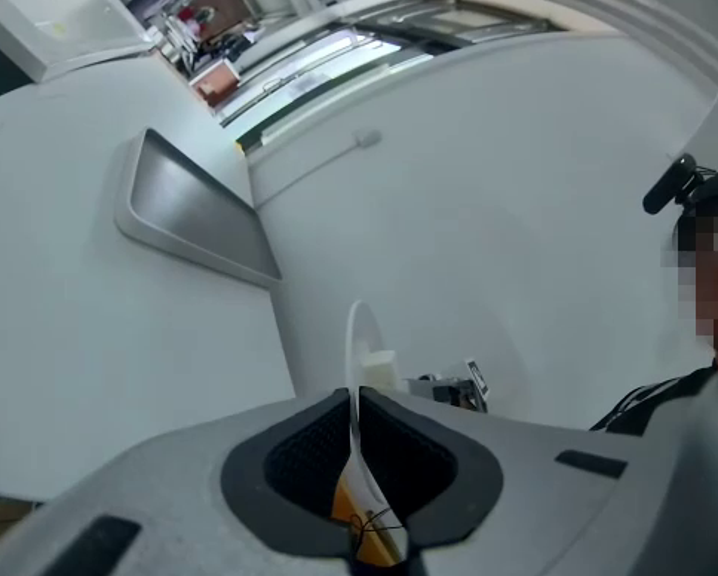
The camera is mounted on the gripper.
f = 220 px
the tray at 195,208 depth estimate (cm): 36.2
distance from the spot at 273,189 to the spot at 169,325 (cm): 78.2
closer: the spot at 444,226 or the spot at 168,365: spot at 168,365
closest between the spot at 215,141 and the spot at 273,189: spot at 215,141
farthest of the spot at 169,325 and the spot at 189,183: spot at 189,183
the spot at 315,245 range from camera (cm): 72.2
